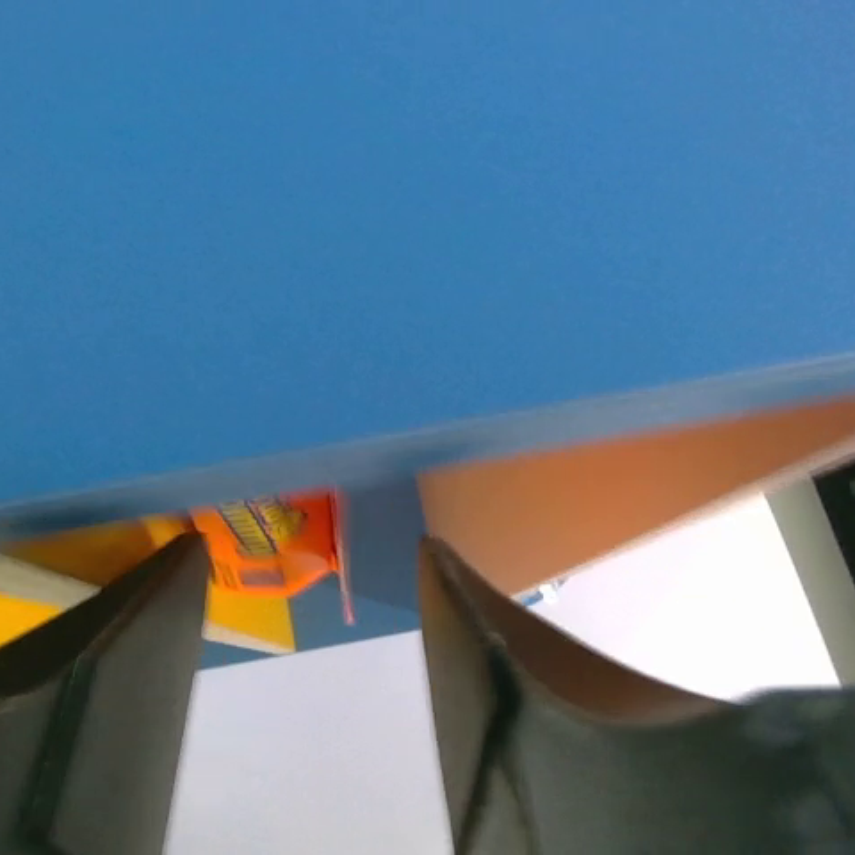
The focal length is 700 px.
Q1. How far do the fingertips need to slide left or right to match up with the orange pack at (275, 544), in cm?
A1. Left by 1.3 cm

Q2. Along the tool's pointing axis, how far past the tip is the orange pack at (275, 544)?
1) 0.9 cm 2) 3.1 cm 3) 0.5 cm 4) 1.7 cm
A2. 2) 3.1 cm

